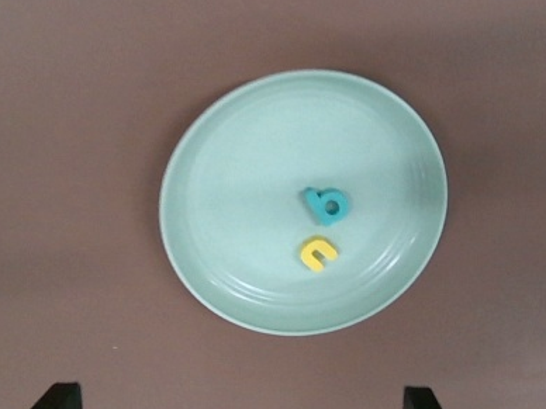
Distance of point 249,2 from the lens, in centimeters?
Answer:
34.0
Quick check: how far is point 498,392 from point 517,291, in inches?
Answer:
4.3
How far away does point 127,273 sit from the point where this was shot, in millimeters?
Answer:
407
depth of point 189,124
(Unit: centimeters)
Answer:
36.7
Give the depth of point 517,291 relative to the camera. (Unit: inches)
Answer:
17.6
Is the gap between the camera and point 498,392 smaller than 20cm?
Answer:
No.
